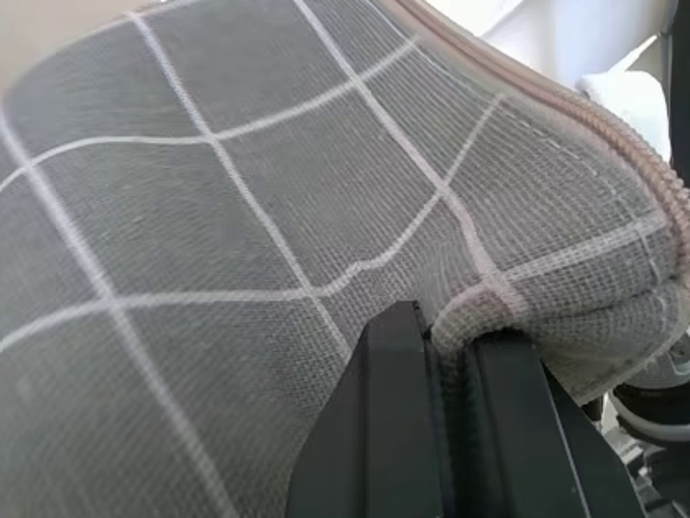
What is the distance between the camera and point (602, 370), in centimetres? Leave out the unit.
9.1
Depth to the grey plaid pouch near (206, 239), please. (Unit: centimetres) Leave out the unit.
12.2
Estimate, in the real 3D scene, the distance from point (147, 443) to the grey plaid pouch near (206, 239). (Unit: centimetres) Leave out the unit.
4.4
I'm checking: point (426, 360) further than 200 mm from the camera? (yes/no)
no
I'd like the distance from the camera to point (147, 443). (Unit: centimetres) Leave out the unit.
8.8
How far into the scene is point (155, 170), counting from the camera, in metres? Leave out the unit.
0.134
